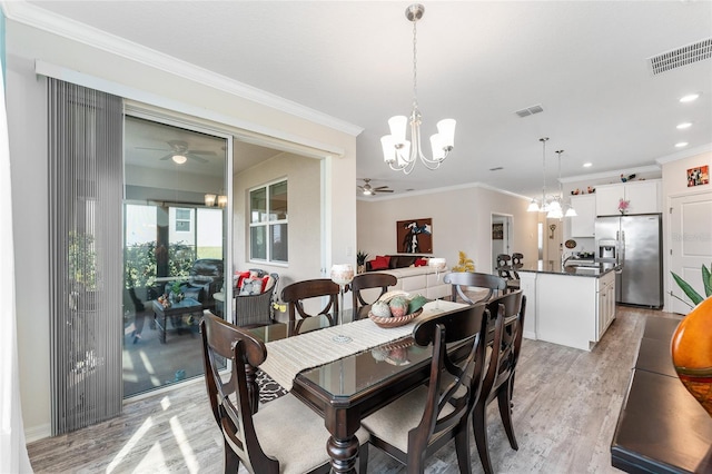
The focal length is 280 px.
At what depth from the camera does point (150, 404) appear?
85.7 inches

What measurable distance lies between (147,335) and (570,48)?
3887 millimetres

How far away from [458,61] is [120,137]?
2.56 metres

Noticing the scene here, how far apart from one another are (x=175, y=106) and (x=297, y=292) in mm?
1735

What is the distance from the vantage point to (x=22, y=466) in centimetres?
139

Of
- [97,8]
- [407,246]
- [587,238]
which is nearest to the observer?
[97,8]

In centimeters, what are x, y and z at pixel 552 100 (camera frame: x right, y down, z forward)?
(198, -138, 288)

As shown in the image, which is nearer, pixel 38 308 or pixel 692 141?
pixel 38 308

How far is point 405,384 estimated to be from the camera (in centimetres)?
123

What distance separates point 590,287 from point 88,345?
4663 millimetres

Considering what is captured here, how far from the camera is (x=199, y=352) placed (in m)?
2.60

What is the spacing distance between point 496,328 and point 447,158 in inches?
159

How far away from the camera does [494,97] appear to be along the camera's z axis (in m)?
2.81

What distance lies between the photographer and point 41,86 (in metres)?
1.79

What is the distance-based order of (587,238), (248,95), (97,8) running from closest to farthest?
(97,8)
(248,95)
(587,238)

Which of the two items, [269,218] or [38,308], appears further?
[269,218]

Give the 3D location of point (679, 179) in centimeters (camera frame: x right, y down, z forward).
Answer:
(532, -94, 469)

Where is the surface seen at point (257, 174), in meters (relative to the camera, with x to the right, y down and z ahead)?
(-1.86, -1.19, 5.38)

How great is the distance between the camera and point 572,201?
20.6 ft

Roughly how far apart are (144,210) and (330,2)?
6.56ft

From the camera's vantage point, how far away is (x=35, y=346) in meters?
1.76

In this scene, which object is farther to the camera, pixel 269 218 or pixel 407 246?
pixel 407 246

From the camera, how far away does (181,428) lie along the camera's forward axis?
1.92 m
